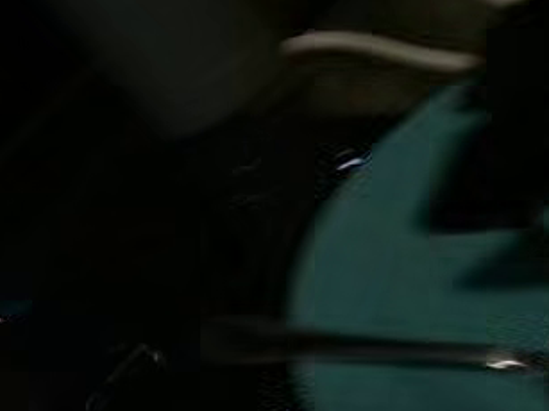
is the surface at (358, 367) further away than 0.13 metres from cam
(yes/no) Yes
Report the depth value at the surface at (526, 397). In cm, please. ~19.3 centimetres
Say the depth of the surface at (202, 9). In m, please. ~0.453 metres
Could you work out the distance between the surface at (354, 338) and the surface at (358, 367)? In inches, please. ~0.6 inches
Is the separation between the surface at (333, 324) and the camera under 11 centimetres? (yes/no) No
